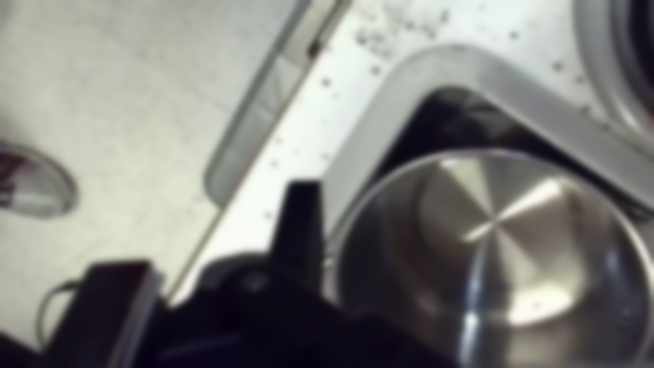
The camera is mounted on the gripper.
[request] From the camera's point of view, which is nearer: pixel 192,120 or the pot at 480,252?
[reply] The pot at 480,252
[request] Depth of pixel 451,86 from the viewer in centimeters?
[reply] 24.9 centimetres
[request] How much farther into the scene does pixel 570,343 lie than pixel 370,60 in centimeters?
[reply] 4.3 centimetres
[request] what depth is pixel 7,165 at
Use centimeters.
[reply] 104.4 centimetres
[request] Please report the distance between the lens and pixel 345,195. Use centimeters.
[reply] 28.1 centimetres
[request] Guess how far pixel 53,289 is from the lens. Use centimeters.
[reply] 118.3 centimetres
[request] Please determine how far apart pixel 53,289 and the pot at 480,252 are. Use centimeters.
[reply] 100.9 centimetres
